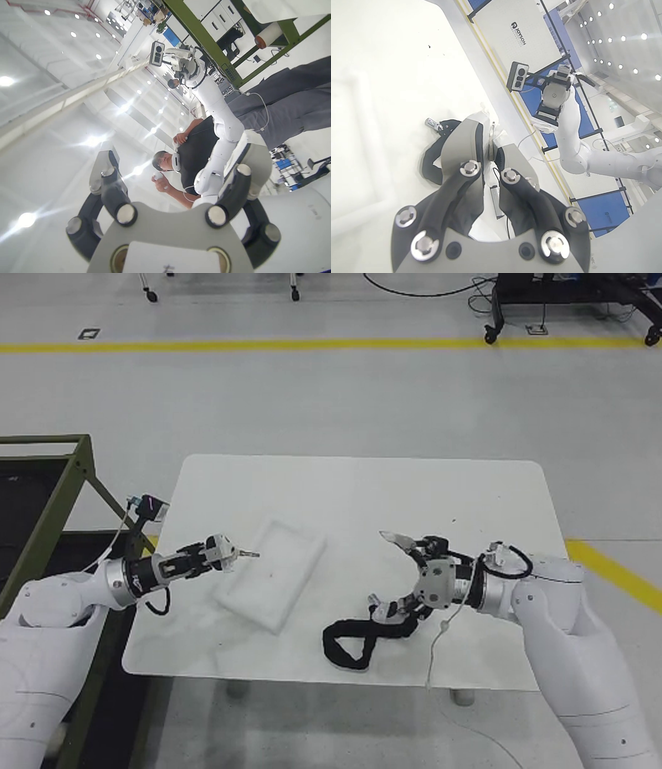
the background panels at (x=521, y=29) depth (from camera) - 2.71 m
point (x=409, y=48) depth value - 0.48 m
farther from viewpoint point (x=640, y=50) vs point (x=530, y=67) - point (x=640, y=50)
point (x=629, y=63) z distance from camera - 5.71 m
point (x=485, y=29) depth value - 2.89 m
